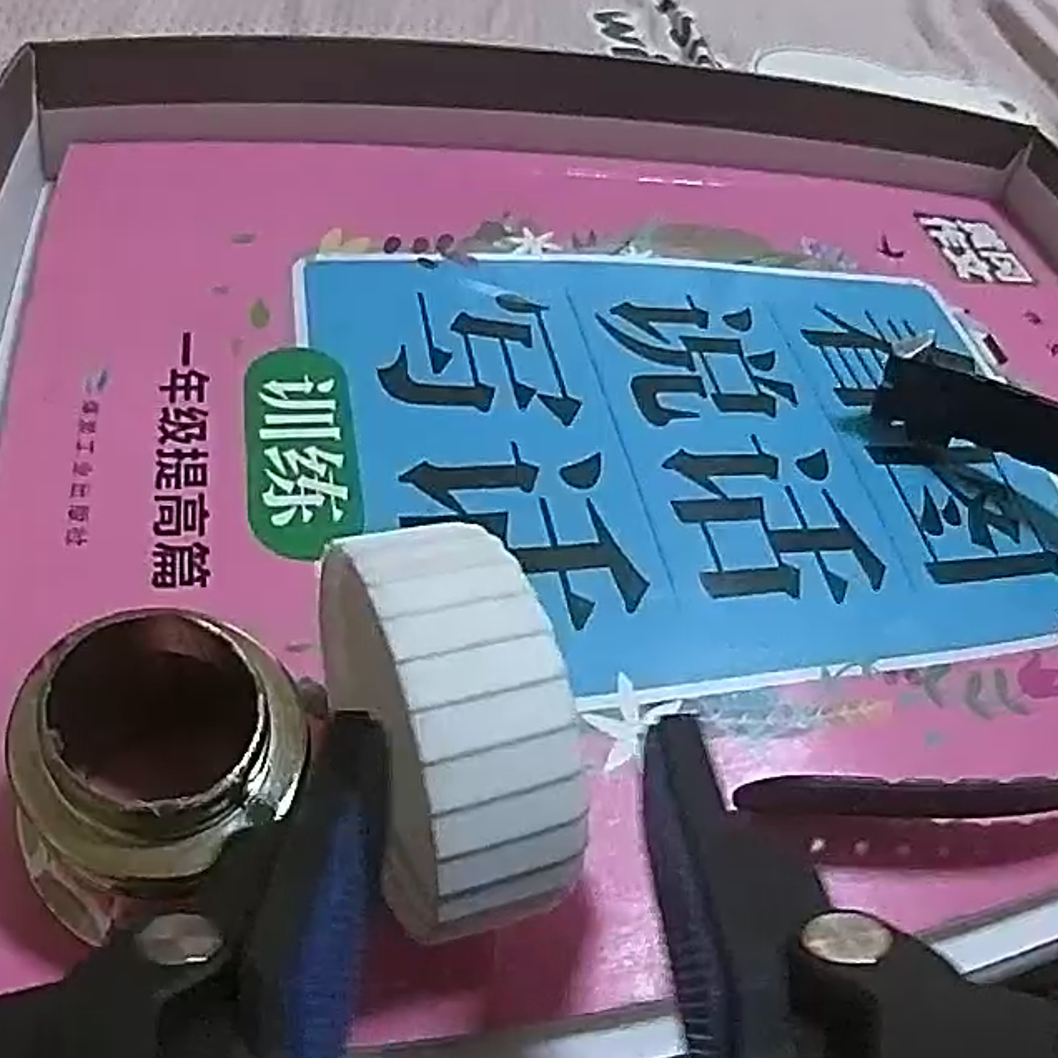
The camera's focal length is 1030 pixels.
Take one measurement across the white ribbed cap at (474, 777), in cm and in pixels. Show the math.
Physical size ≈ 4.6 cm
Edge pixels: (406, 529), (514, 922)
Size in pixels = √((514 - 406)² + (922 - 529)²) = 408 px
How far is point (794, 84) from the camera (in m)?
0.271
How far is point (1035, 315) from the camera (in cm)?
26.7
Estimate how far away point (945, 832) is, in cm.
15.2
